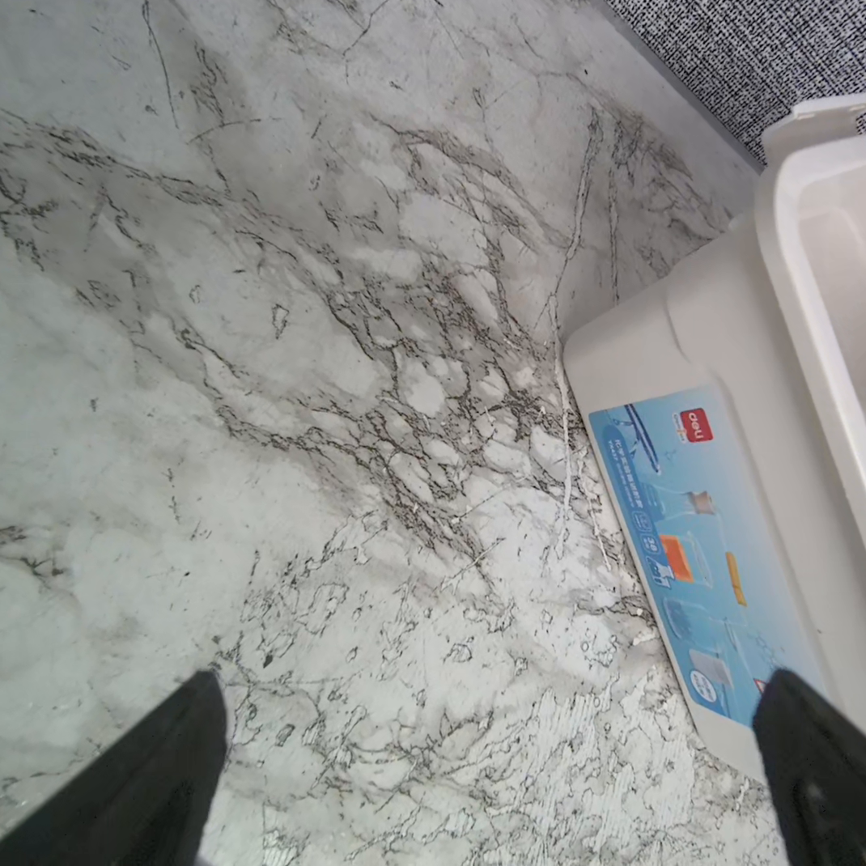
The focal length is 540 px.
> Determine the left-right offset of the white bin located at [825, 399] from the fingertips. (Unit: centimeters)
12.3 right
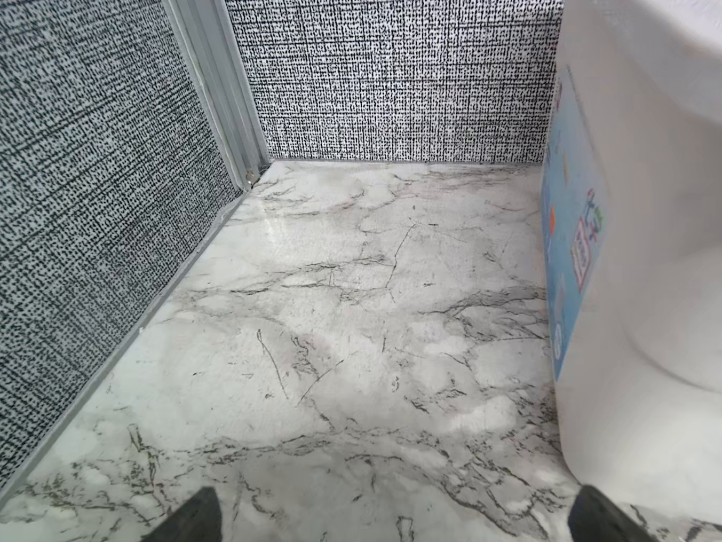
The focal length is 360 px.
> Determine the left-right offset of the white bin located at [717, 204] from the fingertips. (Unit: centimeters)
6.5 right
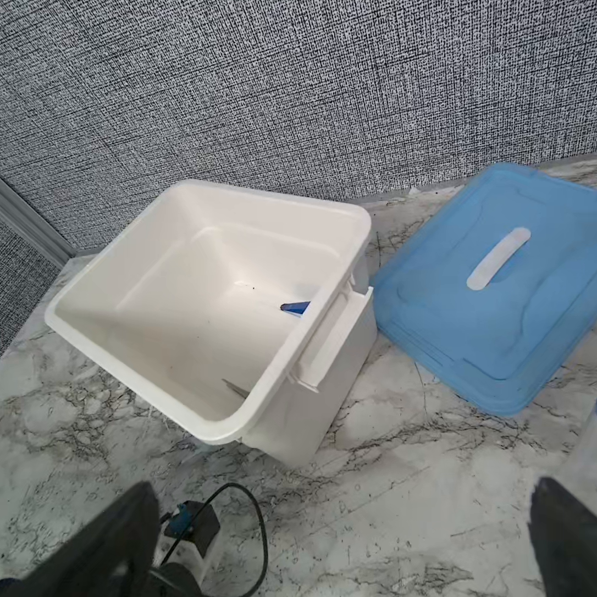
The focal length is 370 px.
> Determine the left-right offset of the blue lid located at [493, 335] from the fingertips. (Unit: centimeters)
18.0 right
